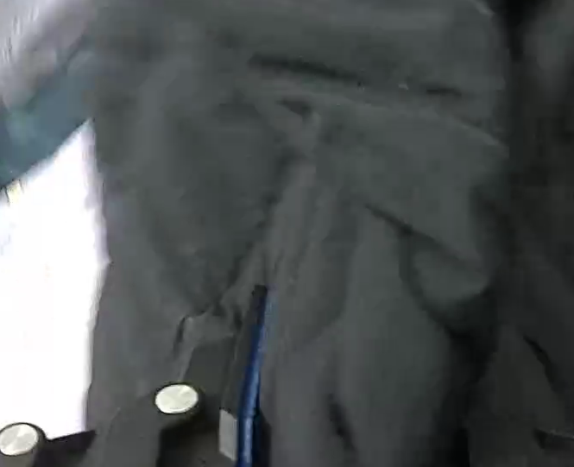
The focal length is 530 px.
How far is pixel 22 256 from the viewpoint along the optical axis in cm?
47.6

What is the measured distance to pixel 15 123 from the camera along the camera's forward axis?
1.102 m

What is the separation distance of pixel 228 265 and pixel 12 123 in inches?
47.36

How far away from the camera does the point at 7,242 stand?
509 mm

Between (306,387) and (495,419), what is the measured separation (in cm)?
3.0

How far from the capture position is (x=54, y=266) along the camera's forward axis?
437mm

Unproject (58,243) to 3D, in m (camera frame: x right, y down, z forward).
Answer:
(-0.203, 0.014, 0.444)

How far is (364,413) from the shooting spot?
0.240ft

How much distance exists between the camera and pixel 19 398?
1.354 feet

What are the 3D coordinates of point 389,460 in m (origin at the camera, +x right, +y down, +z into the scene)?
(0.014, 0.033, 0.070)

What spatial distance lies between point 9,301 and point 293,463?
1.568 feet

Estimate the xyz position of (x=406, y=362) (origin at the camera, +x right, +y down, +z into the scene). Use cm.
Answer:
(1.7, 1.9, 7.5)

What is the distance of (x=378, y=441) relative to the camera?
0.071 metres

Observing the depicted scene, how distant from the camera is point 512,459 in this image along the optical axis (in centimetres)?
6.6

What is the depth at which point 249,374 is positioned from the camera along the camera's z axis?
0.085 meters

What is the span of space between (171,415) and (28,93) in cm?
109.8
